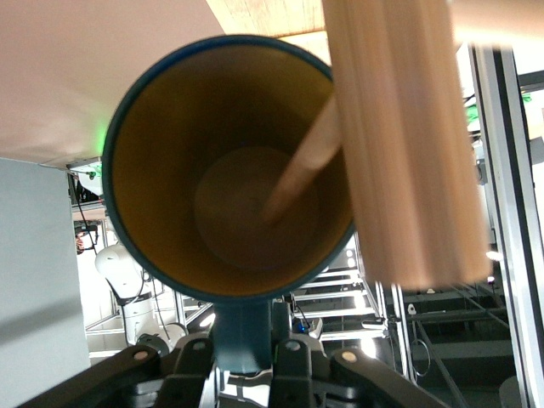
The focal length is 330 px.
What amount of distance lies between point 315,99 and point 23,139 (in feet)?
3.032

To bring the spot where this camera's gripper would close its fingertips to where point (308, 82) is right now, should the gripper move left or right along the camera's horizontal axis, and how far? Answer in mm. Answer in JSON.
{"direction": "right", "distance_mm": 22}

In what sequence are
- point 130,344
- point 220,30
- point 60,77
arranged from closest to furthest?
point 220,30, point 60,77, point 130,344

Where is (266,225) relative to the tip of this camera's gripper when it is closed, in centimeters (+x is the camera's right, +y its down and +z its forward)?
(0.6, -5.3, 0.5)

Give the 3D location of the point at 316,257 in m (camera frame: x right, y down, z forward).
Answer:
(0.014, 0.016, 0.109)

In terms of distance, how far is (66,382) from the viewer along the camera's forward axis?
96 millimetres

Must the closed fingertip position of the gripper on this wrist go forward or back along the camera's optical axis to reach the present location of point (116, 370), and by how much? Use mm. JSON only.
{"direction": "back", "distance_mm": 63}

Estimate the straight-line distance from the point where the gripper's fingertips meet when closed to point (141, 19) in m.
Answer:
0.420

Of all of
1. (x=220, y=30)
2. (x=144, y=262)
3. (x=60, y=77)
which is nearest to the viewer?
(x=144, y=262)

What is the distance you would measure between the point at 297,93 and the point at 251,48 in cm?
2.5

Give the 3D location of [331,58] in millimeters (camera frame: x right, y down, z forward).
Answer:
(12, -33, 72)

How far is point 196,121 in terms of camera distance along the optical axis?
0.134 m

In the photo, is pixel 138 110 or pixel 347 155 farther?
pixel 138 110

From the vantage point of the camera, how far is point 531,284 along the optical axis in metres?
0.443

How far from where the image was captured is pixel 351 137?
6.8 centimetres

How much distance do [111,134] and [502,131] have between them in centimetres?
53.1

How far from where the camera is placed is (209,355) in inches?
4.41

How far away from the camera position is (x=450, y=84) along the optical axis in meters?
0.058

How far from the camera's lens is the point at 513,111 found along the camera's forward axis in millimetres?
463

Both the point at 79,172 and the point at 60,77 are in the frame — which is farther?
the point at 79,172

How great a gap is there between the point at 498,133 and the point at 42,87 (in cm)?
72.0

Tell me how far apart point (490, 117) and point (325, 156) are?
19.45 inches

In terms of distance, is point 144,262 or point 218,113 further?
point 218,113

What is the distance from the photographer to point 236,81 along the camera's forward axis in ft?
0.392

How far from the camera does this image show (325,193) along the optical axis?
156 millimetres

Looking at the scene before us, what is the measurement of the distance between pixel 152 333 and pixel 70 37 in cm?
92.1

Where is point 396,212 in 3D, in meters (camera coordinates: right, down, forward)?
(0.023, 0.001, 0.061)
